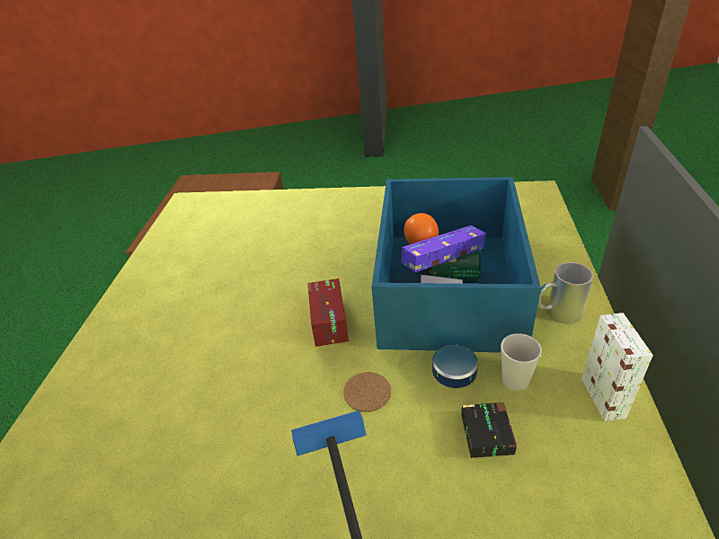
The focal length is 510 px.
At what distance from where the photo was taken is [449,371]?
3.060ft

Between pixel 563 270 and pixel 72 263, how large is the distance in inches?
90.21

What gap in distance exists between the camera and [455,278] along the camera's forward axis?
3.734 feet

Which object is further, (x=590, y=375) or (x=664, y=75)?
(x=664, y=75)

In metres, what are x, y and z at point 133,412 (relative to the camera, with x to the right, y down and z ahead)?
(-0.430, 0.273, 0.961)

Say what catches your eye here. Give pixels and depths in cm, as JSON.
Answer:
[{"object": "coaster", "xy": [367, 392], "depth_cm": 94.9}, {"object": "mug", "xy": [566, 294], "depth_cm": 100.2}, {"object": "box", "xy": [327, 313], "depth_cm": 103.8}]

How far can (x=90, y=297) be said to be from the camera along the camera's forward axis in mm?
2230

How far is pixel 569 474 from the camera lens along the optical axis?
79.8 centimetres

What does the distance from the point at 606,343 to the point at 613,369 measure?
0.140ft

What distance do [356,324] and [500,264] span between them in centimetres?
38.5

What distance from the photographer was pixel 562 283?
996 millimetres

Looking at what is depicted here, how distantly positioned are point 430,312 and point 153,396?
0.56m

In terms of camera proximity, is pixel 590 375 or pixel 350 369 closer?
pixel 590 375

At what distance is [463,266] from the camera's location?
3.675 feet

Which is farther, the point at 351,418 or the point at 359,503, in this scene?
the point at 359,503

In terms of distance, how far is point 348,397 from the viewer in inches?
37.14

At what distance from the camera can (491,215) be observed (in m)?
1.25

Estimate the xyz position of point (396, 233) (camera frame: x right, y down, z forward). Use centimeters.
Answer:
(9.7, -9.5, 132.0)
